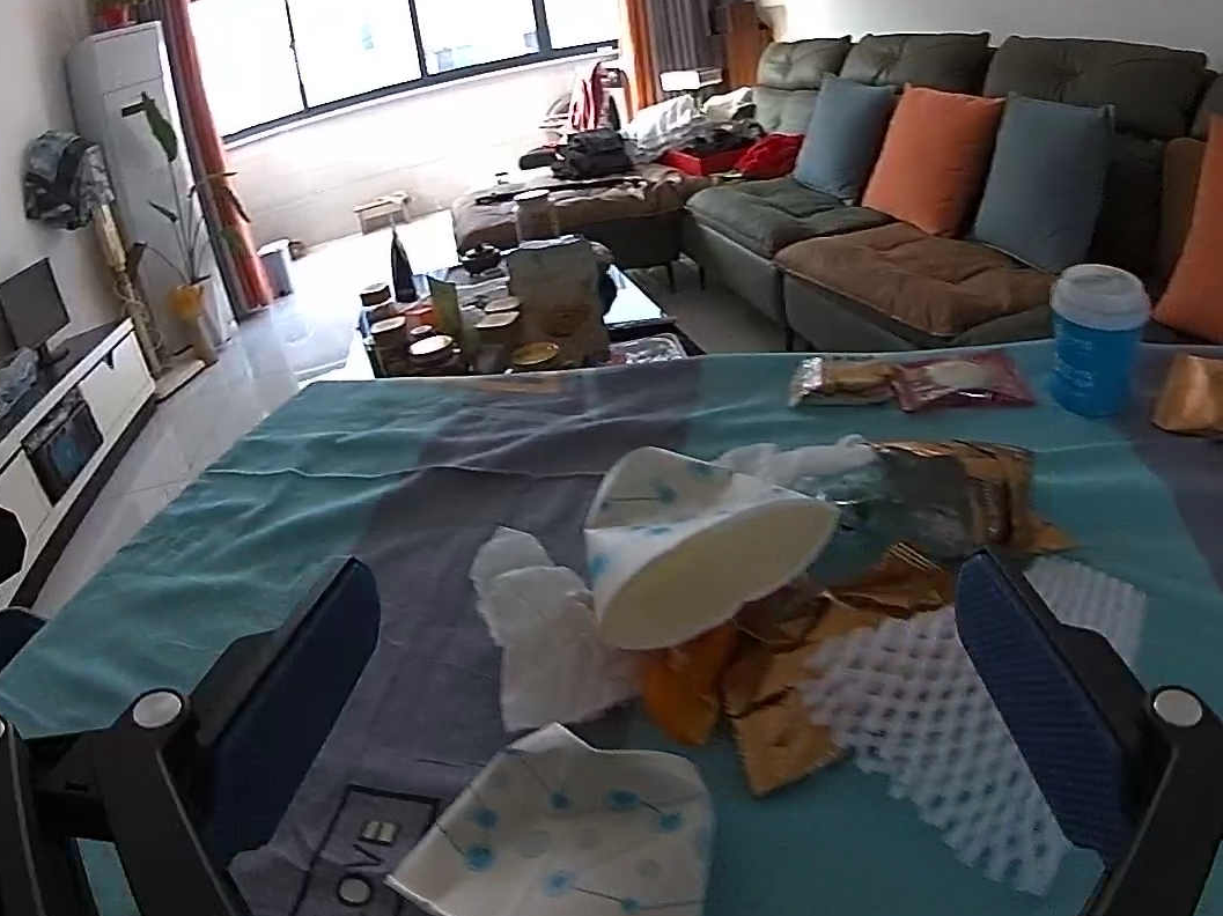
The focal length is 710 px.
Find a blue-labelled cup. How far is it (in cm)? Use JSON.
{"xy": [1098, 338], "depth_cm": 34.9}
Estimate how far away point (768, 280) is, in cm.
201.5
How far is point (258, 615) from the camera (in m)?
0.31
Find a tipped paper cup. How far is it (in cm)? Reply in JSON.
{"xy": [705, 558], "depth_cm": 23.8}
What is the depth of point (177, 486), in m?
1.97
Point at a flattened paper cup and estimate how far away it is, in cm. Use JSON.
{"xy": [576, 835], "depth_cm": 17.1}
